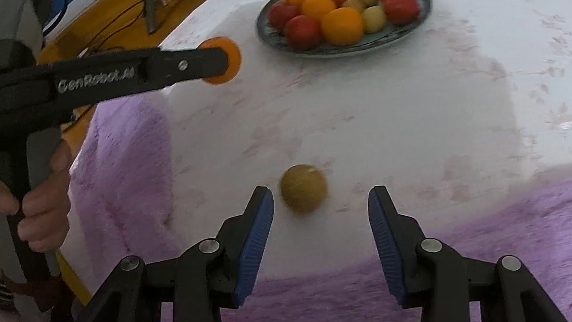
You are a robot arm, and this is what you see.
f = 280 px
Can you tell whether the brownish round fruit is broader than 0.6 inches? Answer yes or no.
yes

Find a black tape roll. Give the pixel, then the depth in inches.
This image doesn't seem to have a black tape roll in it.

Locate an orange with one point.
(235, 61)

